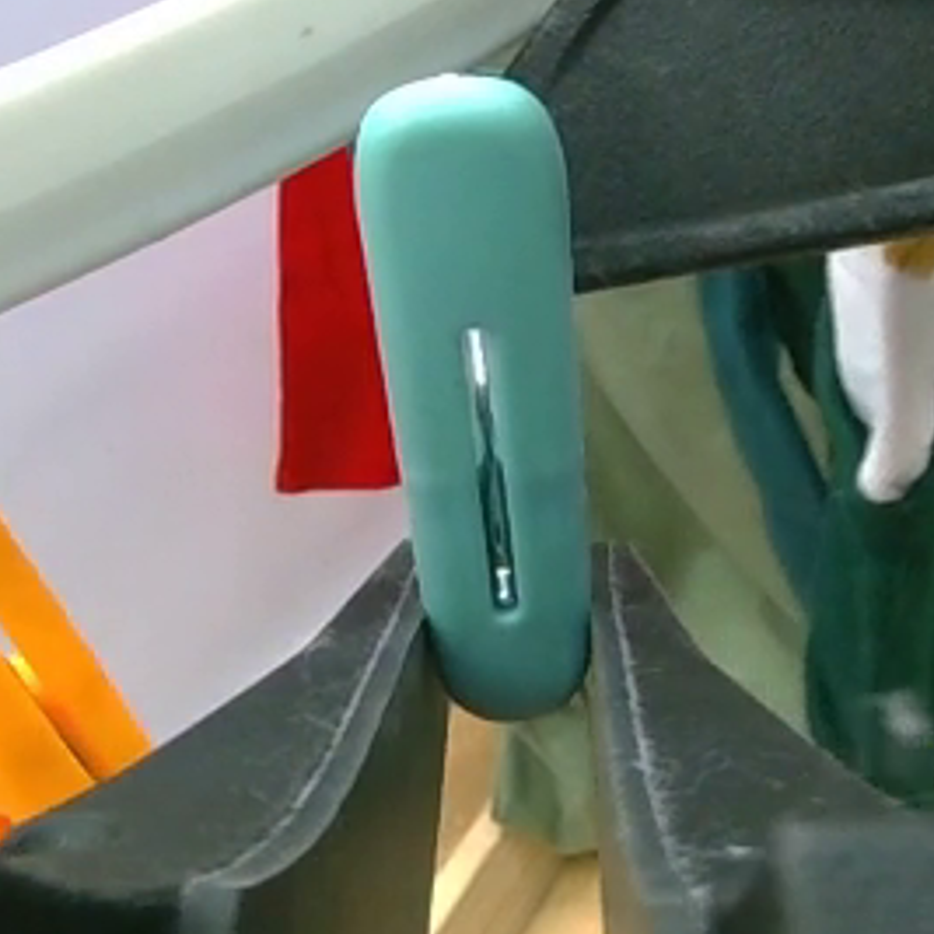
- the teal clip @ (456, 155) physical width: 1.5 centimeters.
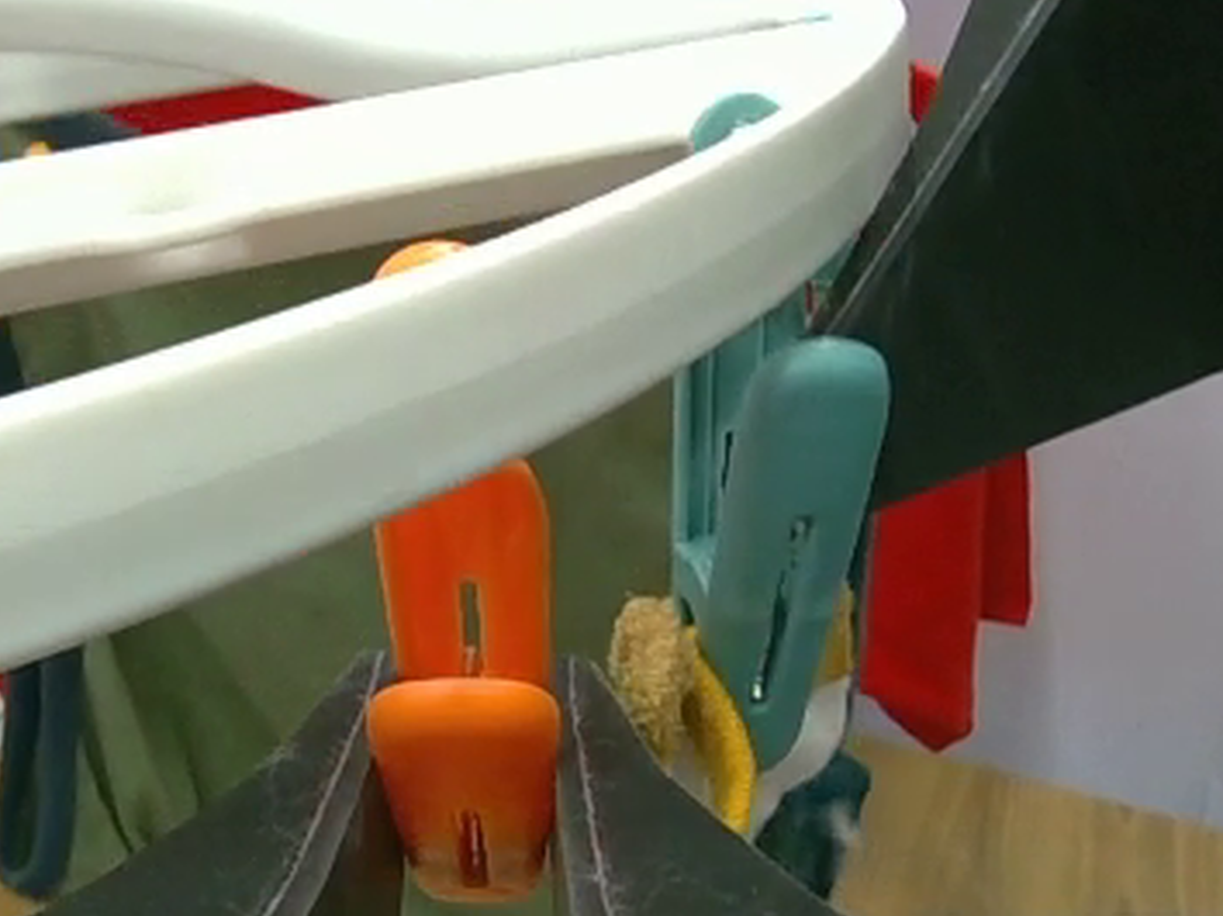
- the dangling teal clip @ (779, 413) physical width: 2.2 centimeters.
